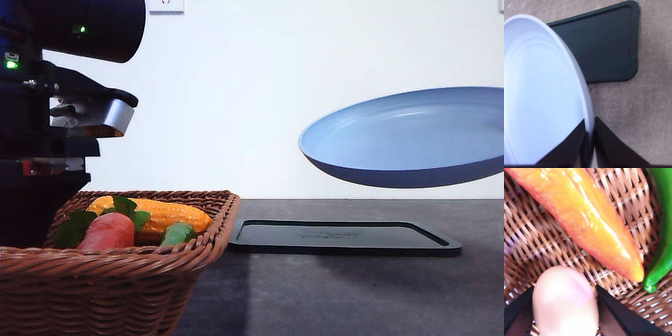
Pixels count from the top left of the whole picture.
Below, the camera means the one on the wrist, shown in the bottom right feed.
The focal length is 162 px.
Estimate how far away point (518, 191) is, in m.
0.11
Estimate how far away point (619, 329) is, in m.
0.08
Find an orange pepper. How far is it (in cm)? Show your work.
Location: (584, 218)
Endpoints: (564, 228), (602, 190)
Size in pixels = √((602 - 564)² + (228 - 190)²) = 54 px
Actual size ≈ 3.1 cm
Depth = focal length · actual size / size in pixels = 162 · 3.1 / 54 = 9.3 cm
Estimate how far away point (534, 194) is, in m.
0.09
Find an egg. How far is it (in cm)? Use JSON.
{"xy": [565, 304], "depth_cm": 9.1}
